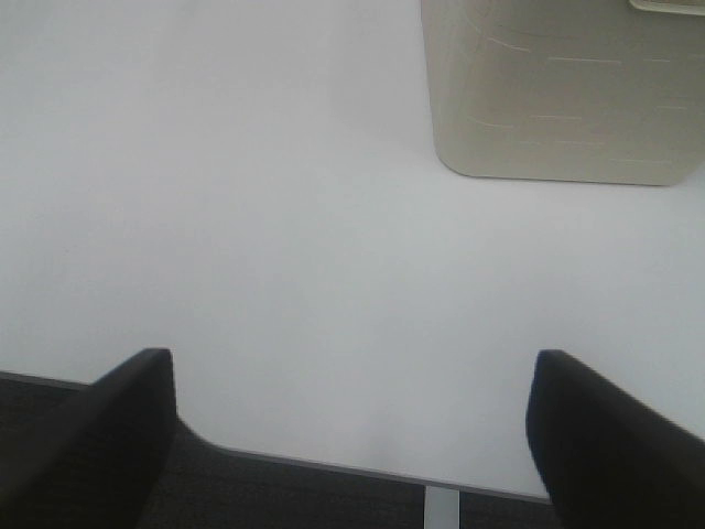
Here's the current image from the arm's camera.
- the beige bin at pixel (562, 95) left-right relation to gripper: Right.
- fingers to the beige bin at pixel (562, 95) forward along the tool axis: 26.6 centimetres.
